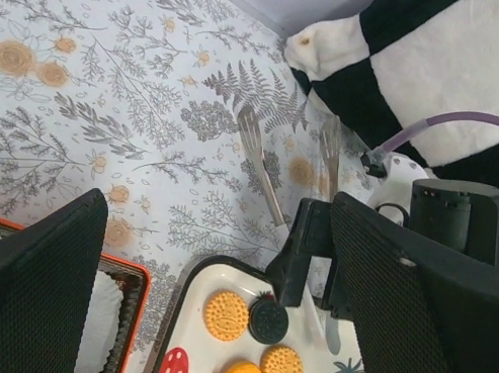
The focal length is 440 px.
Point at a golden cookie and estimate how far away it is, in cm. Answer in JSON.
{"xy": [226, 309], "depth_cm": 44.3}
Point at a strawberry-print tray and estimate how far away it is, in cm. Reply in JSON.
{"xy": [196, 357], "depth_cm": 42.5}
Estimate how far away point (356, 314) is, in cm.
12.2
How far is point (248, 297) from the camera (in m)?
0.469
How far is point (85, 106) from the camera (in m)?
0.457
